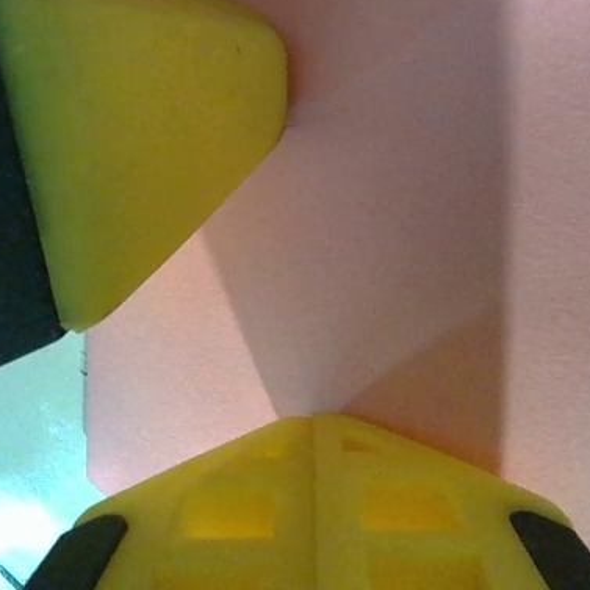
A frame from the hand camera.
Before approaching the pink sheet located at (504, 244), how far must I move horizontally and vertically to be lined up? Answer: Getting the TCP in line with the pink sheet takes 0.022 m right and 0.038 m up.
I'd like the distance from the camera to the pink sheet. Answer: In camera coordinates, the pink sheet has a depth of 0.072 m.
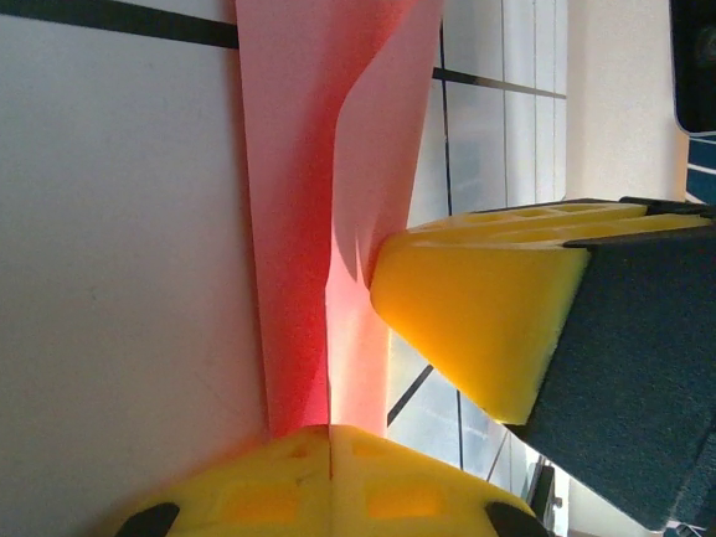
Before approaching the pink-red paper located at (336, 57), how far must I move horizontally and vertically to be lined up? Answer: Getting the TCP in line with the pink-red paper takes 0.003 m right and 0.067 m up.
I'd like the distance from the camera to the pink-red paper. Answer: In camera coordinates, the pink-red paper has a depth of 0.110 m.
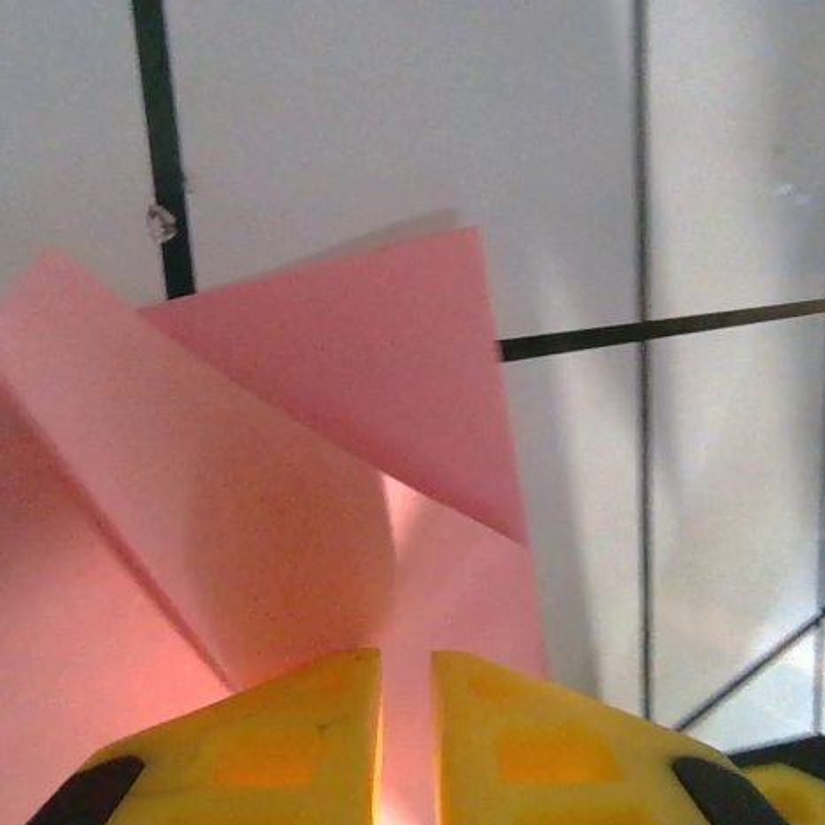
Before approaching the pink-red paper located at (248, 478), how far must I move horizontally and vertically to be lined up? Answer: Getting the TCP in line with the pink-red paper takes 0.021 m left and 0.025 m up.
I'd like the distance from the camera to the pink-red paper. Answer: In camera coordinates, the pink-red paper has a depth of 0.094 m.
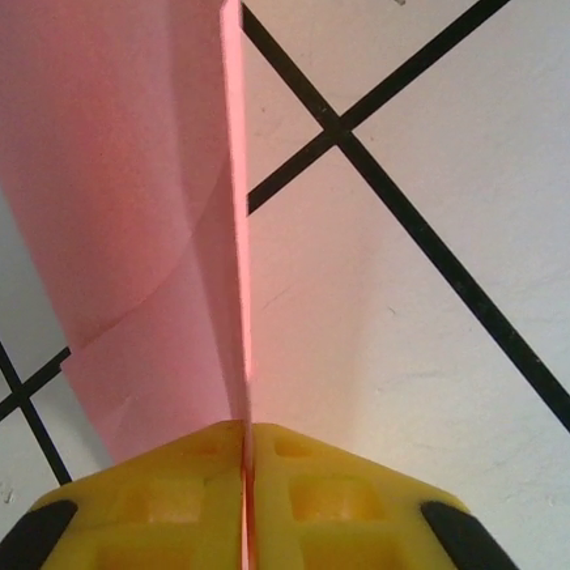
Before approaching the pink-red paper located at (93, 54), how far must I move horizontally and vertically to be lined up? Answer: Getting the TCP in line with the pink-red paper takes 0.037 m left and 0.061 m up.
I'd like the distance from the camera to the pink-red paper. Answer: In camera coordinates, the pink-red paper has a depth of 0.126 m.
